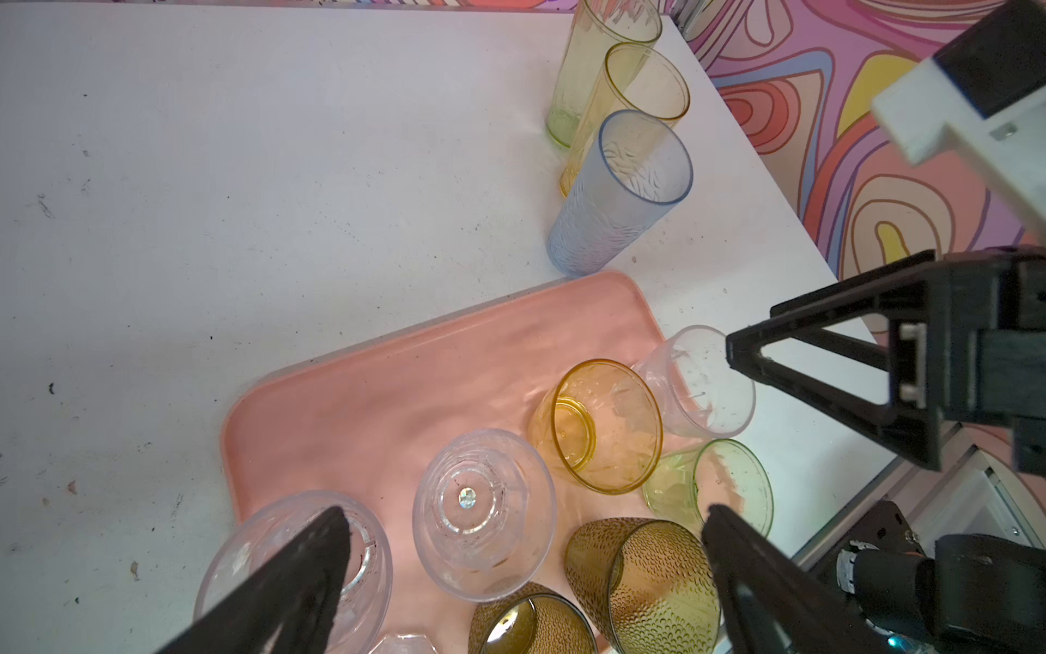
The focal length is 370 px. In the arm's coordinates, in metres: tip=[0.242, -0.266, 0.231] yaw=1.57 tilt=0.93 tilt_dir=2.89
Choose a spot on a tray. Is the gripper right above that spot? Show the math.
Tray: at (346, 425)
Where the gripper would land: (438, 506)
Error right in the picture ≈ -0.073 m
Error up in the picture ≈ 0.052 m
Picture right, in the arm's axes = (cos(yaw), sin(yaw)) = (cos(1.57), sin(1.57)) = (0.001, 1.000)
Picture up, in the arm's axes = (-sin(yaw), cos(yaw)) = (-1.000, 0.001)
Move = error right × picture right + error up × picture up = -0.073 × (0.001, 1.000) + 0.052 × (-1.000, 0.001) = (-0.052, -0.073) m
New position = tip + move = (0.242, -0.266) + (-0.052, -0.073) = (0.190, -0.339) m
Length of the move = √((-0.052)² + (-0.073)²) = 0.090 m
Lined up (within 0.02 m)? 0.090 ≥ 0.02, so no
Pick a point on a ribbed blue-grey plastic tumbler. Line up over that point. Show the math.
Ribbed blue-grey plastic tumbler: at (637, 171)
Where the gripper would land: (438, 506)
Error right in the picture ≈ 0.144 m
Error up in the picture ≈ 0.259 m
Picture right, in the arm's axes = (cos(yaw), sin(yaw)) = (cos(1.57), sin(1.57)) = (0.001, 1.000)
Picture up, in the arm's axes = (-sin(yaw), cos(yaw)) = (-1.000, 0.001)
Move = error right × picture right + error up × picture up = 0.144 × (0.001, 1.000) + 0.259 × (-1.000, 0.001) = (-0.259, 0.144) m
New position = tip + move = (0.242, -0.266) + (-0.259, 0.144) = (-0.017, -0.122) m
Length of the move = √((-0.259)² + 0.144²) = 0.296 m
Already lined up (within 0.02 m)? 0.296 ≥ 0.02, so no
